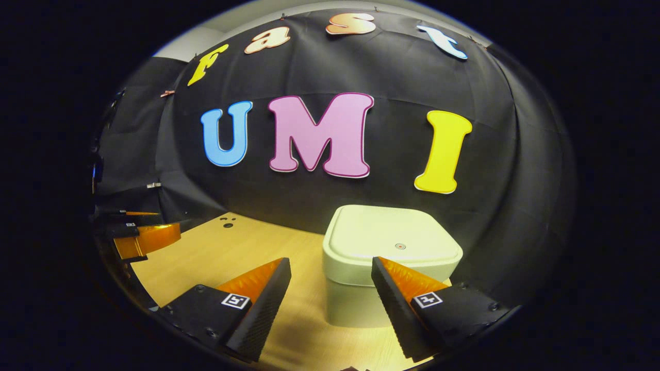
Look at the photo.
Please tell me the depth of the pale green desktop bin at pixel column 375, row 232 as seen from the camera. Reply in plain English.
Approximately 230 millimetres.

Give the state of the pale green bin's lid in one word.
Shut

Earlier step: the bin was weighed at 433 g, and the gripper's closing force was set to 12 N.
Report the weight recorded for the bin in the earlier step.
433 g

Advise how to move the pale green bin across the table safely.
Hold it by the sides of its body and keep it level so that it doesn't tip over.

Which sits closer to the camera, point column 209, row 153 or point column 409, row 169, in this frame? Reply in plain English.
Point column 409, row 169 is closer.

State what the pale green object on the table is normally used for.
It is normally used for holding small bits of rubbish.

